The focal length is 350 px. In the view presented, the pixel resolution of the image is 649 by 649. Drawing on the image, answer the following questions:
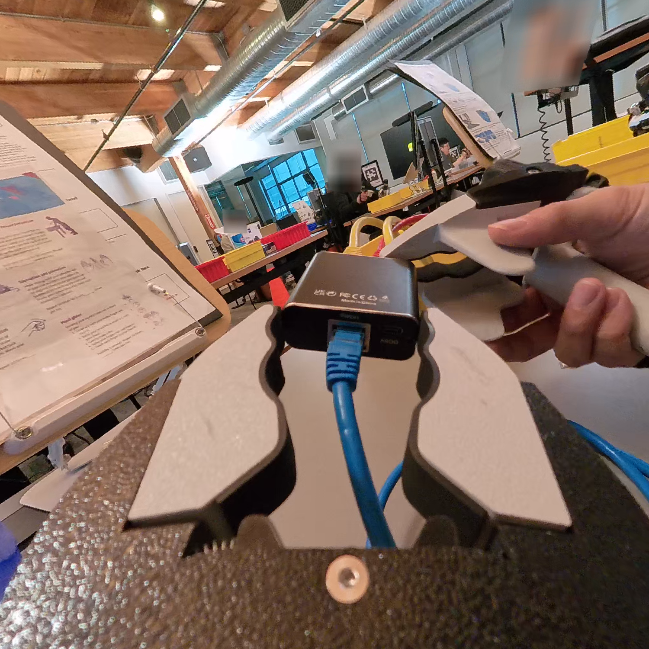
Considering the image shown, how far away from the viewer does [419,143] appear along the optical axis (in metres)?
2.264

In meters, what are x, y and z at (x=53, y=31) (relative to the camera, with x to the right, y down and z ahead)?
(-2.631, -2.854, 3.775)

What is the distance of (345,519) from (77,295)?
387mm

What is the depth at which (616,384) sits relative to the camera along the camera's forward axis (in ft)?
0.765

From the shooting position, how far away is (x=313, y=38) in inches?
194.39

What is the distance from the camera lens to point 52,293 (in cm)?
41.0

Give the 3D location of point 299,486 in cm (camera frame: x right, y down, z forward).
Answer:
(-1.9, 12.9, 27.2)

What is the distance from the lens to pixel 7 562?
212mm

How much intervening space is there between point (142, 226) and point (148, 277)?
0.090 meters

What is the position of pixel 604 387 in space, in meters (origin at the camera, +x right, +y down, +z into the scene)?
(0.204, 0.046, 0.236)

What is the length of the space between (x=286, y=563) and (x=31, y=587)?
0.125 ft

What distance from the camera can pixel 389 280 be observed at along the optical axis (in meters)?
0.142

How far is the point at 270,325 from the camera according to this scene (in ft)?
0.378

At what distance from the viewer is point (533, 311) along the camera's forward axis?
202mm

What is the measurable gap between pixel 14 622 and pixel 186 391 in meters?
0.047

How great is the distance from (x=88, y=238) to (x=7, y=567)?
375 mm

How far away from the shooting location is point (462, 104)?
1111mm
